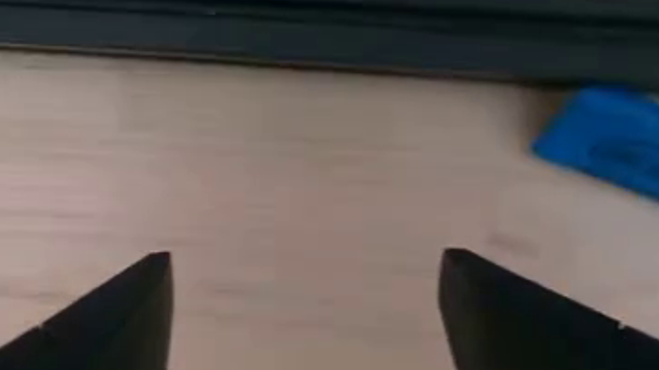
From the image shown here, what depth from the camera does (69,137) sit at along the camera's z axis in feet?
0.49

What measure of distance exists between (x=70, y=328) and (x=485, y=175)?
11.3 cm

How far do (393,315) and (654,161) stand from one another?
7.0 cm

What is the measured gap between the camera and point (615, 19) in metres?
0.14

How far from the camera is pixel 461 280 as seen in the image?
0.10m

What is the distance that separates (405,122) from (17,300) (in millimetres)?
114

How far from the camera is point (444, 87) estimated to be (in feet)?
0.51

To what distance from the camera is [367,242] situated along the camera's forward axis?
0.16 m

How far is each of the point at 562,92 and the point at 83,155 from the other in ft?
0.40

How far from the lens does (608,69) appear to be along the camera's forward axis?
0.14m

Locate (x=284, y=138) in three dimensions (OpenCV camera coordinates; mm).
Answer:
(-12, -12, 153)

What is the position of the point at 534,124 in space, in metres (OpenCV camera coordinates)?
(0.050, -0.015, 0.155)

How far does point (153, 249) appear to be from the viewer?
15.4 cm

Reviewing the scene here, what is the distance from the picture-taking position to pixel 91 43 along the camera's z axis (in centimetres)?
13.7

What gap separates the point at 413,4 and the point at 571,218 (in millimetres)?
67

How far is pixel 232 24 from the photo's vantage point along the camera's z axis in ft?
0.45

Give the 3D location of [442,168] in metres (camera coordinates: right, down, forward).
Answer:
(0.028, -0.004, 0.155)

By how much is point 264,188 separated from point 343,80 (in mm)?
34
